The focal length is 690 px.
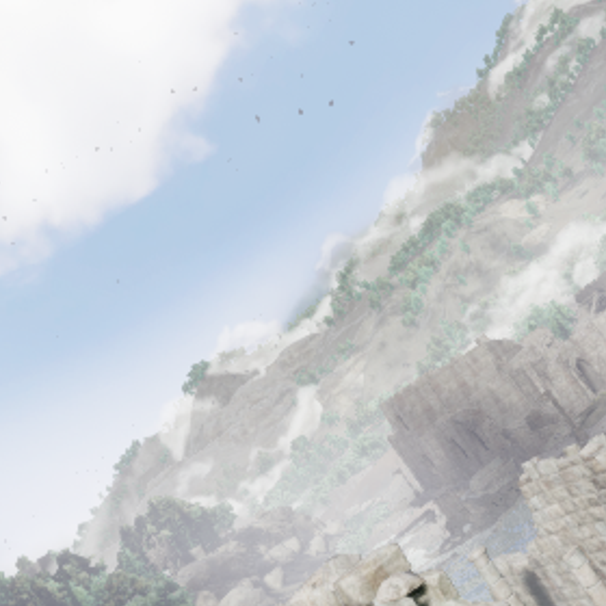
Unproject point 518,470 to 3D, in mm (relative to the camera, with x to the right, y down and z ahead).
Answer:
(19781, 15701, 61442)

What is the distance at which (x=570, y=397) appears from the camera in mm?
65116

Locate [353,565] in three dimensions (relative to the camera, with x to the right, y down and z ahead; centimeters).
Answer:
(62, 321, 799)

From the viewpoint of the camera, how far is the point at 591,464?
1708 cm

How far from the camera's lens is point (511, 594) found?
17.8 metres

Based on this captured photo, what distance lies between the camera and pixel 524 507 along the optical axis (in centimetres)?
4951

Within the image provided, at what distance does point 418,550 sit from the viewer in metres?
66.4

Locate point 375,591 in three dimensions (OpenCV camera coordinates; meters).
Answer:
(0.81, 3.26, 7.35)

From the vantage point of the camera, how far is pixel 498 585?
17.9m

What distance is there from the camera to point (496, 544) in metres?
49.0

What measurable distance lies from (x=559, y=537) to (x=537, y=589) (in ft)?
9.15

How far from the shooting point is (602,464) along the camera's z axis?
16666 millimetres

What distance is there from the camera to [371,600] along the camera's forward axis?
23.9 ft
